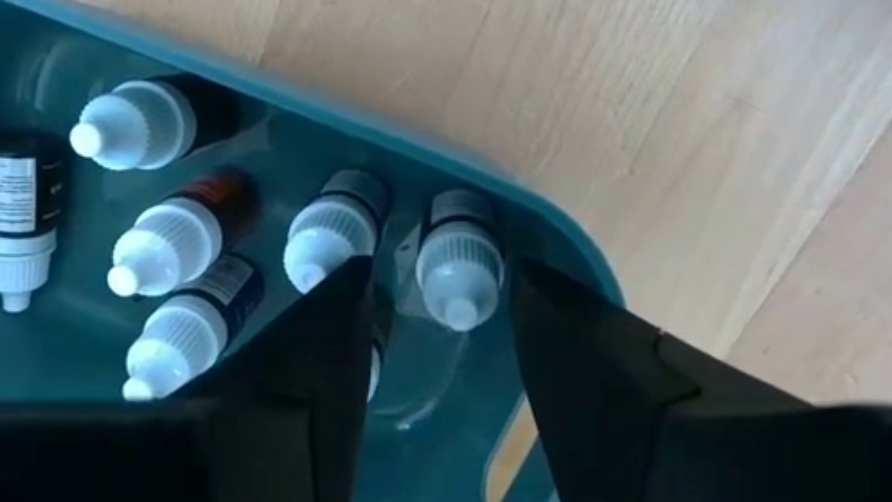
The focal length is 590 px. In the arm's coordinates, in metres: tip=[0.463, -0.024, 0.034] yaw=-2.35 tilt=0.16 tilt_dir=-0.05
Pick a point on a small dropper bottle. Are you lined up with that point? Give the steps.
Small dropper bottle: pixel (461, 263)
Spot straight below the gripper: (449, 284)
Offset right in the image ≈ 0.001 m
Offset up in the image ≈ 0.006 m
Image right, in the arm's axes = (cos(yaw), sin(yaw)) = (cos(-2.35), sin(-2.35)) = (-0.703, -0.711)
Image up, in the arm's axes = (-sin(yaw), cos(yaw)) = (0.711, -0.703)
Move = offset right · image right + offset up · image up = 0.001 · (-0.703, -0.711) + 0.006 · (0.711, -0.703) = (0.004, -0.005) m
New position = tip + move = (0.463, -0.024) + (0.004, -0.005) = (0.467, -0.029) m
Distance to move = √(0.004² + (-0.005)²) = 0.006 m
Lined up (within 0.02 m)? 0.006 < 0.02, so yes
